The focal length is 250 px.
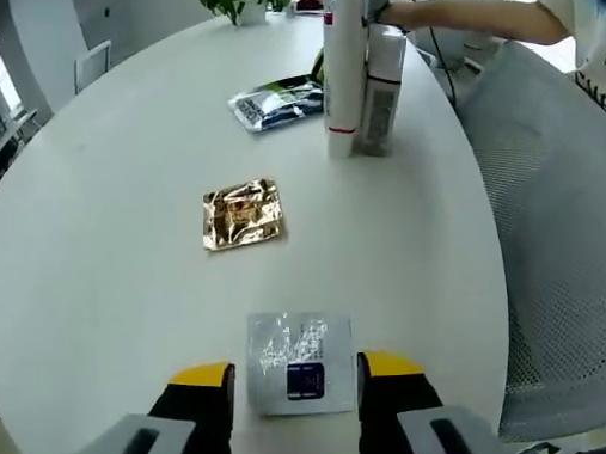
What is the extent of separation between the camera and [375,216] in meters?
0.20

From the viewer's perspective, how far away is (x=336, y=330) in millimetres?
147

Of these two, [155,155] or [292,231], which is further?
[155,155]

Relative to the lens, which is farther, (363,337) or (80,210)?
(80,210)

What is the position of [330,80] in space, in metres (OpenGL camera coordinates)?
(0.023, 0.114, -0.173)

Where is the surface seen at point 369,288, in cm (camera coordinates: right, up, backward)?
(4.6, -4.1, -16.3)

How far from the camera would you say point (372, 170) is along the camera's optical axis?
227mm

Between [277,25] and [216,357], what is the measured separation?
0.98 metres

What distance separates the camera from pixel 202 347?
140mm

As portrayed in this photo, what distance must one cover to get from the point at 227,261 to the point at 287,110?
201 mm

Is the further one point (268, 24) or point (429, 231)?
point (268, 24)

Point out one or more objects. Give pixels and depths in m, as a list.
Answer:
- silver sachet [303,361]: 0.137 m

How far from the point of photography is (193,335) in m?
0.14

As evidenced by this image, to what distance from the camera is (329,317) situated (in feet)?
0.50

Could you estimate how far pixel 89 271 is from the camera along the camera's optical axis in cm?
16.9

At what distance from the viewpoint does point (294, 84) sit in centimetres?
32.8

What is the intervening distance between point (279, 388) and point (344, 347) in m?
0.05

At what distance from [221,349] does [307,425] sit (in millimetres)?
72
